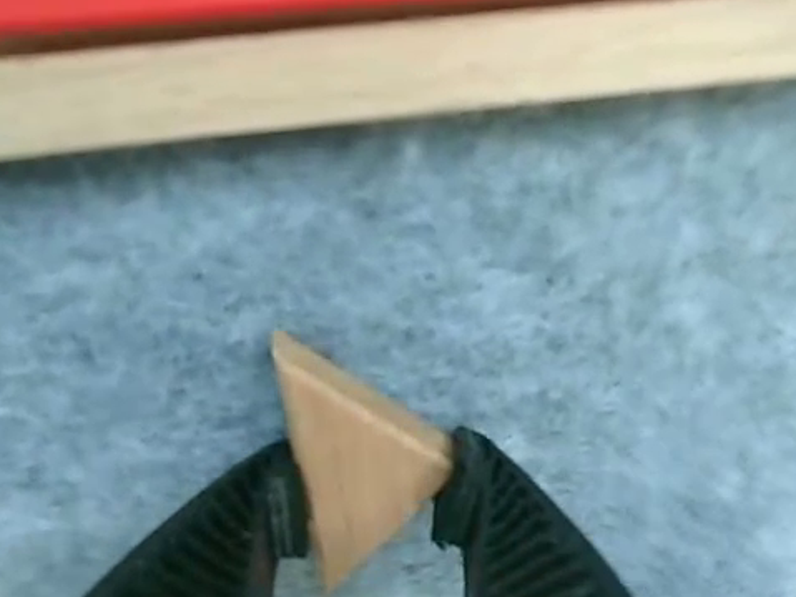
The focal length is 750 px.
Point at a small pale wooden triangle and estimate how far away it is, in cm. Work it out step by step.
Position in the image: (353, 448)
Edges: (297, 461), (439, 430)
Apparent size = √((439 − 297)² + (461 − 430)²) = 145 px
Real size ≈ 2.2 cm
Distance from the camera = focal length × real size / apparent size = 750 × 2.2 / 145 = 11.4 cm
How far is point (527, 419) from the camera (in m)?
0.12
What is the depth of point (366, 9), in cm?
7.8
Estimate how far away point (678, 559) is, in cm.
14.1
